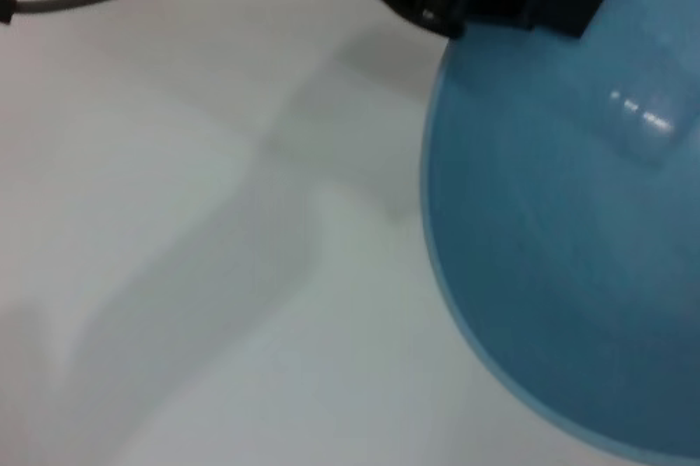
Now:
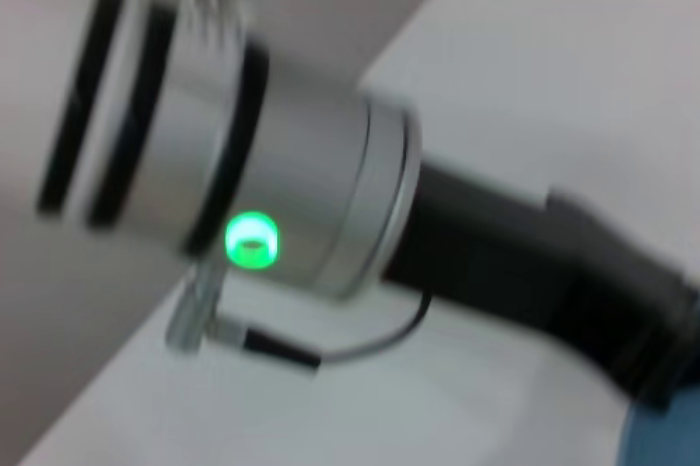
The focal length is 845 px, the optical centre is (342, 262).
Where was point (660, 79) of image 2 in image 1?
out of view
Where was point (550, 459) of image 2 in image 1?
[313, 184]
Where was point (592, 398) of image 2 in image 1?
[364, 119]
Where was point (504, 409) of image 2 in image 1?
[272, 135]
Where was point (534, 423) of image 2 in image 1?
[301, 148]
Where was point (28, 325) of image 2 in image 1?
out of view
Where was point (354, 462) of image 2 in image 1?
[107, 196]
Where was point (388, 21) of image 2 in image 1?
out of view
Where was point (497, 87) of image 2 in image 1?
out of view
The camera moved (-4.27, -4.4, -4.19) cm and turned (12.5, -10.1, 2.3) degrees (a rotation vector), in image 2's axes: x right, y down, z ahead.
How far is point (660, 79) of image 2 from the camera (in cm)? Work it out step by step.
In image 1: out of view, so can't triangulate
Depth by eye ≈ 47.7 cm
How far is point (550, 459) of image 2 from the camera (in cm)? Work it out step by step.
In image 1: (313, 184)
Lens distortion: small
Corrected for the turn = (313, 184) rotated by (-12.5, 10.1, -2.3) degrees = (464, 368)
Shift in y = 368 - 459 = -91 px
Pixels from centre = 368 - 262 = 106 px
Depth = (focal length × move down - pixels from centre × move ahead) / shift = (845 × (-4.4) - 106 × (-4.19)) / (-91) = (-3718 - (-444.14)) / (-91) = -3273.86 / (-91) = 36.0 cm
